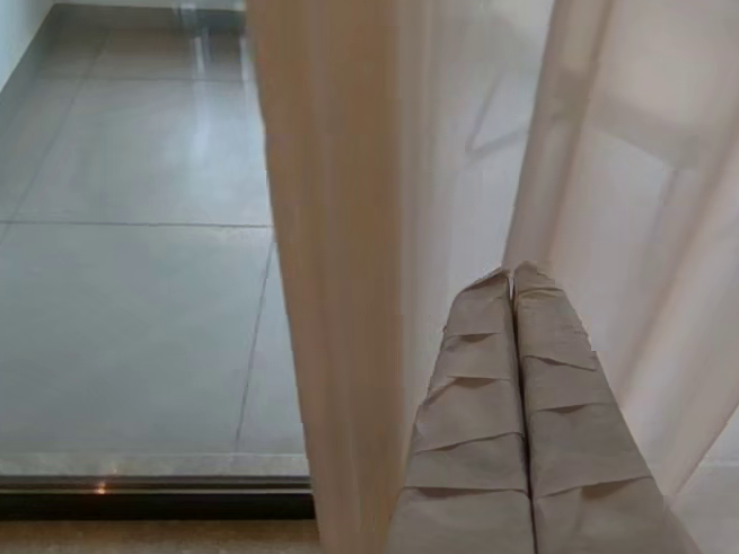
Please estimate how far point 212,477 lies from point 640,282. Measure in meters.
roughly 0.89 m
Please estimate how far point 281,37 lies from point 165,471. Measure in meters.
roughly 1.02 m
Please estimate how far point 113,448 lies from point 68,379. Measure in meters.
roughly 0.18 m
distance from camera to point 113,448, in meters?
Around 1.33 m.
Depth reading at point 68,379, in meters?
1.42 m, roughly.
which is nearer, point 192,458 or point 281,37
Point 281,37 is closer to the camera.
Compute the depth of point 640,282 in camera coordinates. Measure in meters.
Roughly 0.56 m.
